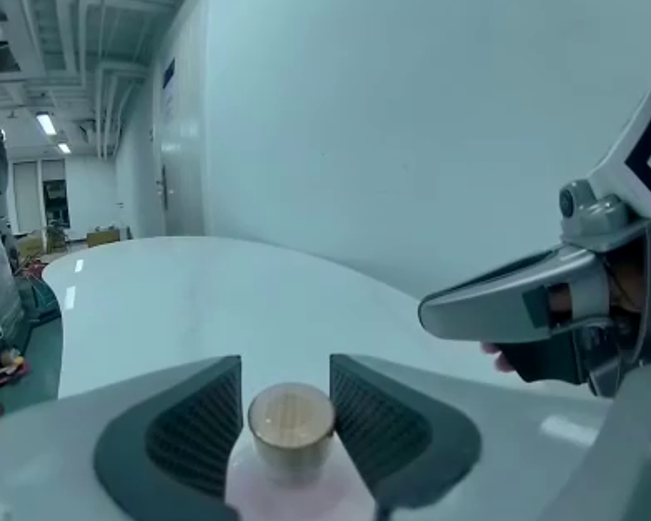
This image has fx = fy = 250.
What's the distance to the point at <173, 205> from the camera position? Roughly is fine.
142 centimeters
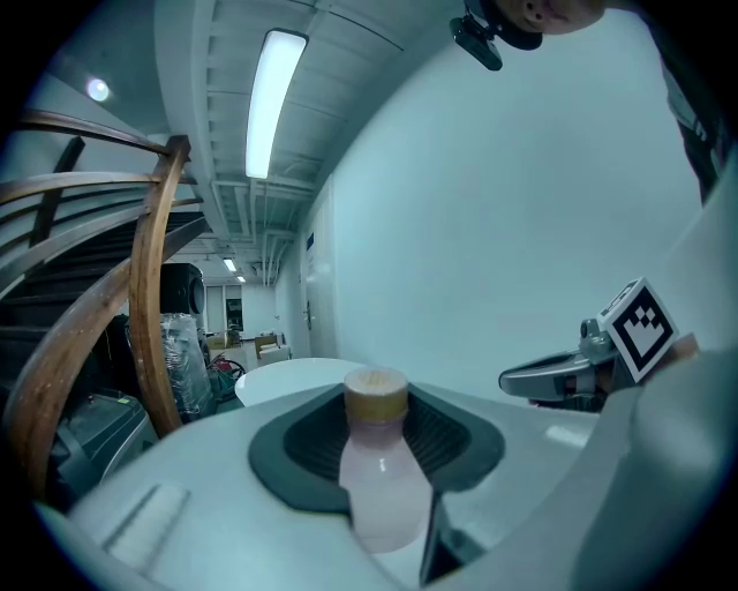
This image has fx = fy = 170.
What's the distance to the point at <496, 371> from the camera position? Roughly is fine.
37 centimeters
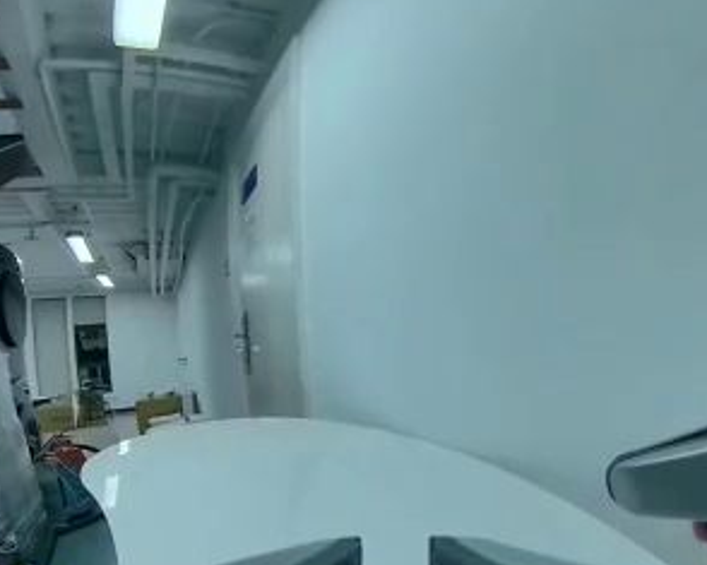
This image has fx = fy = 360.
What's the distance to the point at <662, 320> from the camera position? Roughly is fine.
32 centimeters
